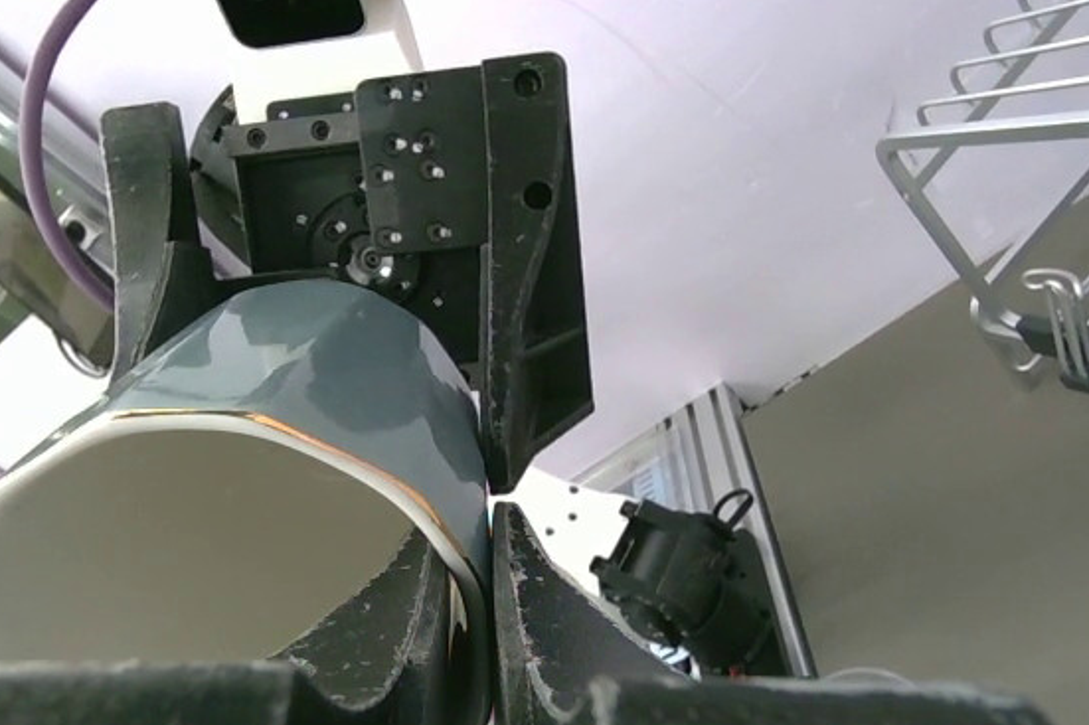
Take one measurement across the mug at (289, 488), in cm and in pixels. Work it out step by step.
Physical span: about 6.8 cm
Opposite edges: (28, 456), (487, 513)
Span in the image = sqrt((487 - 28)^2 + (513 - 456)^2) = 463 px
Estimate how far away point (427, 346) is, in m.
0.169
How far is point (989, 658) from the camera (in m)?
0.460
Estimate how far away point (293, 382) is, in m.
0.115
